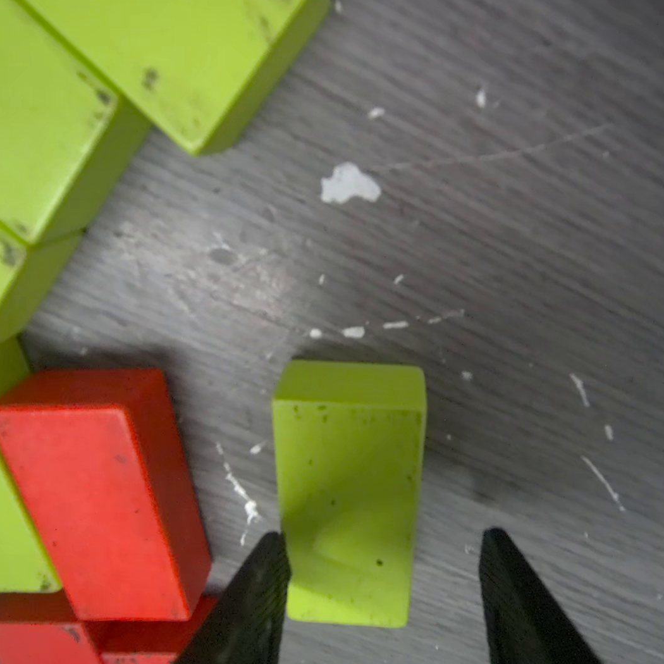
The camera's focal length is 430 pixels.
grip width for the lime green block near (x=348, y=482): 1.1 inches
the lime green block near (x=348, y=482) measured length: 2.4 inches
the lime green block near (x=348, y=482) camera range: 3.4 inches
